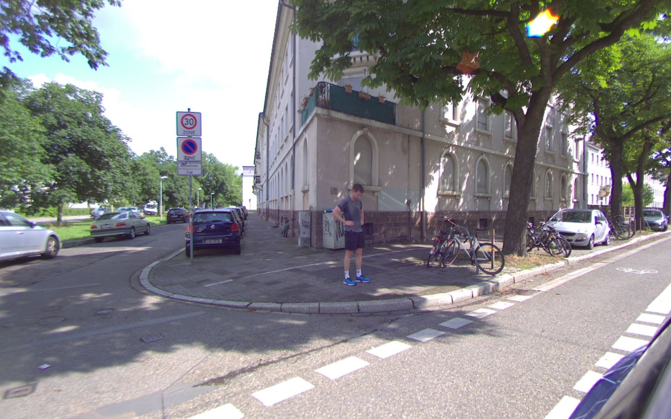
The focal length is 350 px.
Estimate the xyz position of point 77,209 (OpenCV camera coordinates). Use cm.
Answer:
(-4020, 0, 5394)

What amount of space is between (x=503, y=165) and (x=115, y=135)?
85.8ft

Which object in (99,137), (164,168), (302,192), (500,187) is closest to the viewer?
(302,192)

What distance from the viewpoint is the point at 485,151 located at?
17229 millimetres

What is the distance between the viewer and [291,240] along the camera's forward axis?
44.1ft

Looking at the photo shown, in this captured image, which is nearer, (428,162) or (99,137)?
(428,162)

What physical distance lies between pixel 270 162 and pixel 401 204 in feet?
71.5

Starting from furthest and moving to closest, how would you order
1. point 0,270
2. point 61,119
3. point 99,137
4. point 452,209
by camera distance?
point 99,137, point 61,119, point 452,209, point 0,270

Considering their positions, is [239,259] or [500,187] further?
[500,187]

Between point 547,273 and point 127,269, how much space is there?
9985 millimetres

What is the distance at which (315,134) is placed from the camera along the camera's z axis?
10734mm

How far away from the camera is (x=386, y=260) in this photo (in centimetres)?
893

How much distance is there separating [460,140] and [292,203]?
791 centimetres

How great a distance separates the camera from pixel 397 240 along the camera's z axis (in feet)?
42.0

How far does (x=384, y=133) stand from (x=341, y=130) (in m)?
2.14

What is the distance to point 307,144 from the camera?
12.0 m

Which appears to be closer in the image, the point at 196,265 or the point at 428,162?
the point at 196,265

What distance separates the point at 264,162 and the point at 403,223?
2652cm

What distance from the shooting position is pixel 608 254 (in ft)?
39.1

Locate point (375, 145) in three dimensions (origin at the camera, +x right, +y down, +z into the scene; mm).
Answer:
(1369, -2137, 12051)

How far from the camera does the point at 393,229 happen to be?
12688 mm

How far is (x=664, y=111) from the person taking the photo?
54.9 ft

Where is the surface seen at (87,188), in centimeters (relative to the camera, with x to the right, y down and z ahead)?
(-1746, -145, 2445)
